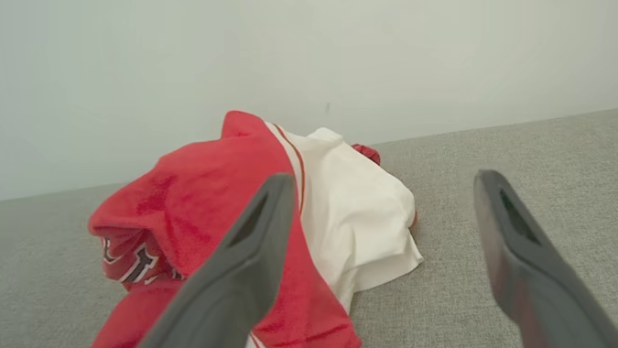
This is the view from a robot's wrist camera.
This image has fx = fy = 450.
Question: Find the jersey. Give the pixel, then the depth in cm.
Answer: <180, 213>, 22.0 cm

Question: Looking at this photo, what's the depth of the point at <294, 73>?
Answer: 62.5 cm

